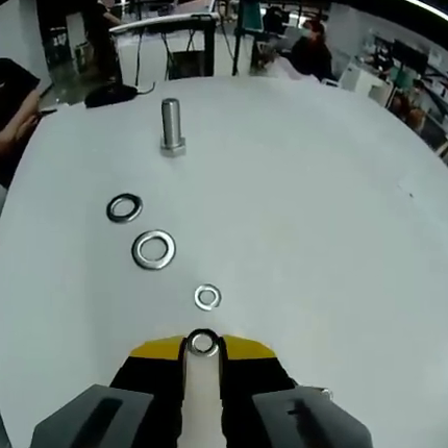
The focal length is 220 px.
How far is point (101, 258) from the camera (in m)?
0.18
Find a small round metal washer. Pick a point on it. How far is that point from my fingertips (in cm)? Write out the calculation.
Where the fingertips would meet: pixel (210, 329), depth: about 12.8 cm
Small round metal washer: pixel (147, 264), depth: about 17.3 cm
Forward = object depth - fingertip depth = 17.3 - 12.8 = 4.5 cm
Right of the fingertips: about -4.7 cm
Down from the fingertips: about -3.6 cm
Distance = sqrt(forward^2 + right^2 + down^2) = sqrt(4.5^2 + (-4.7)^2 + (-3.6)^2) = 7.4 cm
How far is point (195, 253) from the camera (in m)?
0.18
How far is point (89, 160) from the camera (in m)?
0.25
